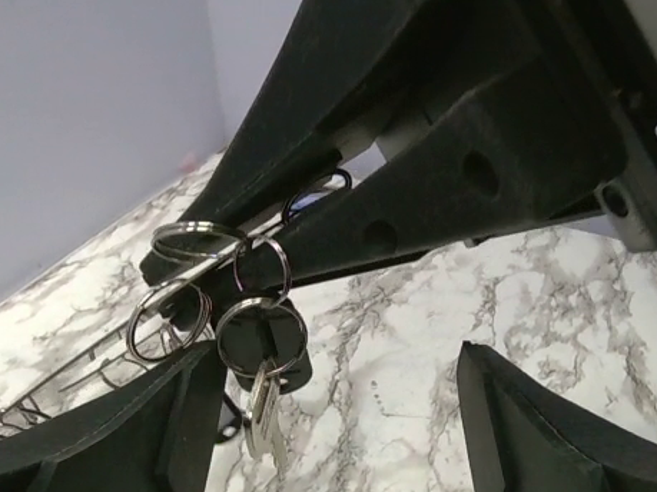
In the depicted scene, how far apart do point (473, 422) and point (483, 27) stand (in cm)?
9.0

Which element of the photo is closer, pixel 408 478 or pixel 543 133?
pixel 543 133

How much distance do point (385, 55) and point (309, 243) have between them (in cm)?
4.7

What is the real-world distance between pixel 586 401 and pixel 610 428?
0.482 m

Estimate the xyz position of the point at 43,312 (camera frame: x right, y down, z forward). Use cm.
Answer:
(-31.7, 7.5, 64.0)

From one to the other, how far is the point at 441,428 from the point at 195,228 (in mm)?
411

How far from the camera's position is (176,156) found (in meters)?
0.892

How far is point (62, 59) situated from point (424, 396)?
0.555 meters

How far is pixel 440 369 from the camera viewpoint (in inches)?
21.61

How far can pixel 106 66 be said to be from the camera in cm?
73.5

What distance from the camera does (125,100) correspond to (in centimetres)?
77.6

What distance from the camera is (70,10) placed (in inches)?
26.46

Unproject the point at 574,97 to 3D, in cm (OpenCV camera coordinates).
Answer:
(3.5, -2.1, 7.9)

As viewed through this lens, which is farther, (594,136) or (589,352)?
(589,352)

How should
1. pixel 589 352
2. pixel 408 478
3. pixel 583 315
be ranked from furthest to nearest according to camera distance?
pixel 583 315 > pixel 589 352 > pixel 408 478

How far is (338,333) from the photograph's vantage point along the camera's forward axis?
0.597 m

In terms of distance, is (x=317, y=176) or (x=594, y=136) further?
(x=317, y=176)

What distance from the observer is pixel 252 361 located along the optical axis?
14.9 cm

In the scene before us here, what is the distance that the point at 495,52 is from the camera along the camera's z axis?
91mm

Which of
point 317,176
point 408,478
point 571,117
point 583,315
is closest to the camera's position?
point 571,117

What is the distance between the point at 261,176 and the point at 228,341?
0.152 feet

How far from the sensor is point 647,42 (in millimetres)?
80

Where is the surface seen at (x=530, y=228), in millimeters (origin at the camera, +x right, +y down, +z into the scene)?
(33, -3, 90)
